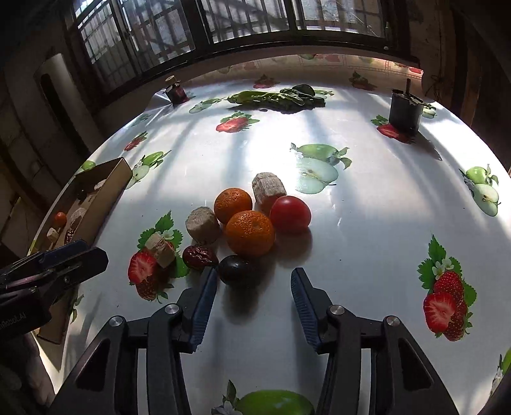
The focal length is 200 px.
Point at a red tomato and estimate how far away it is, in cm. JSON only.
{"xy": [291, 214], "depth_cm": 14.1}
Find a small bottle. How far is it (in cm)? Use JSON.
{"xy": [175, 91], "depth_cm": 49.2}
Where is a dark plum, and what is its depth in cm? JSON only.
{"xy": [238, 270], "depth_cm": 12.4}
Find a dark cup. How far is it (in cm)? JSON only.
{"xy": [405, 112], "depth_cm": 19.6}
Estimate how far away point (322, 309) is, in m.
0.077
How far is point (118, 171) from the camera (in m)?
0.245
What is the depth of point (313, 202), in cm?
17.1
